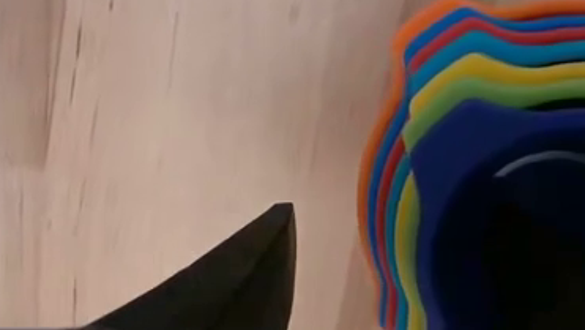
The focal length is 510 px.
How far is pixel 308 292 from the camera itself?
16.5cm

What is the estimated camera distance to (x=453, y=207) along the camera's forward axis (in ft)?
0.310

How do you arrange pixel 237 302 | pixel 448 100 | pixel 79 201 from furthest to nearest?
pixel 79 201 > pixel 448 100 > pixel 237 302

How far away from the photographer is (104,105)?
0.531ft

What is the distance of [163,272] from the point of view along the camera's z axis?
0.570 ft

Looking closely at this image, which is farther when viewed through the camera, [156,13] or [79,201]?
[79,201]

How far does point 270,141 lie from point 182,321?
9.5 cm

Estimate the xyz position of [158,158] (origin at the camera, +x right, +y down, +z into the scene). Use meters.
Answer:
(-0.040, -0.002, 0.163)

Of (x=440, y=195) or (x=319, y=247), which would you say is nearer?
(x=440, y=195)

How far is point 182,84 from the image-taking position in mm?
155

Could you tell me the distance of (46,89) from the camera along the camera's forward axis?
164mm

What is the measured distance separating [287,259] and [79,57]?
3.98 inches

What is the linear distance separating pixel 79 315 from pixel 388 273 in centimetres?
12.4

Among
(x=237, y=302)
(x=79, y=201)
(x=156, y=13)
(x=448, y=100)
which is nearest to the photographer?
(x=237, y=302)

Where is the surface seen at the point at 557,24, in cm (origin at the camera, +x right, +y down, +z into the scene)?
(5.0, -2.6, 9.0)

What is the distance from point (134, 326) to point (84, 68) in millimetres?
118

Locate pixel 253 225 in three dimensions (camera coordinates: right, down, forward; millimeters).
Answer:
(-7, 11, 95)

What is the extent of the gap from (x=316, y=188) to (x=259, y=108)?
0.096ft

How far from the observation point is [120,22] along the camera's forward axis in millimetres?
153

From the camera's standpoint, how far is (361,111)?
14.6cm

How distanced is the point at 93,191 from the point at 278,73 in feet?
0.235

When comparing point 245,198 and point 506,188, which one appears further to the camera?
point 245,198

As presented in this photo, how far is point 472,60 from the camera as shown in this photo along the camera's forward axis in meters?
0.090
